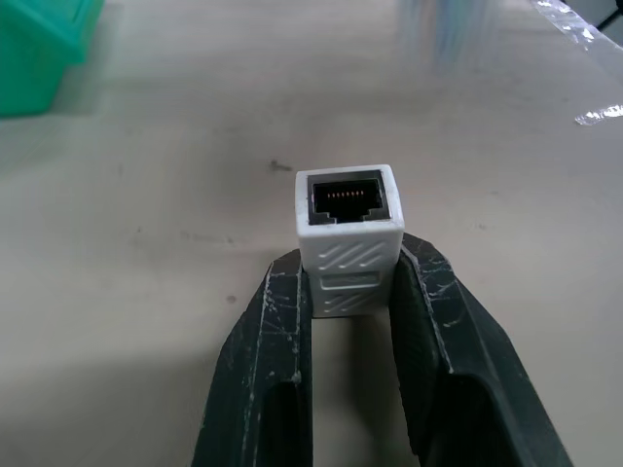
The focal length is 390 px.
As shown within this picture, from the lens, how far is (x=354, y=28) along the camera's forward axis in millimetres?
194

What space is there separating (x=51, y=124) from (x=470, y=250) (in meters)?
0.154

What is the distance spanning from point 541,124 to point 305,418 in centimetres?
13.7

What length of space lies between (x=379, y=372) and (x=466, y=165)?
3.02 inches

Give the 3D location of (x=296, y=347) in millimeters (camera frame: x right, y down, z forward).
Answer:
(-2, 18, 62)

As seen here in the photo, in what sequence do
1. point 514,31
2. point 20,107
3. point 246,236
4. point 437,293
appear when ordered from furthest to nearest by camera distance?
point 514,31 > point 20,107 > point 246,236 > point 437,293

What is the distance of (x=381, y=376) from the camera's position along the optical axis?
0.082m

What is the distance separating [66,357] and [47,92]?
0.383 ft

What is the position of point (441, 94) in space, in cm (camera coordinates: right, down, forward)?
(5.2, -5.7, 15.4)

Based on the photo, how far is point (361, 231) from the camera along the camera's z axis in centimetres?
7.3

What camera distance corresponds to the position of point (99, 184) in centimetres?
12.3

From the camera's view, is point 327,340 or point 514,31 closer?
point 327,340

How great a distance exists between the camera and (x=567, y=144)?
0.436 feet

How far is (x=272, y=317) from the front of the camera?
68 mm

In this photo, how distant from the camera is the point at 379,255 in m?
0.078

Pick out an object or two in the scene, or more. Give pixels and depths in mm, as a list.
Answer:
- white coupler (348, 232): 73 mm

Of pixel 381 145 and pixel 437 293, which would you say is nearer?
pixel 437 293

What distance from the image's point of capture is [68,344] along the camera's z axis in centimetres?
8.8
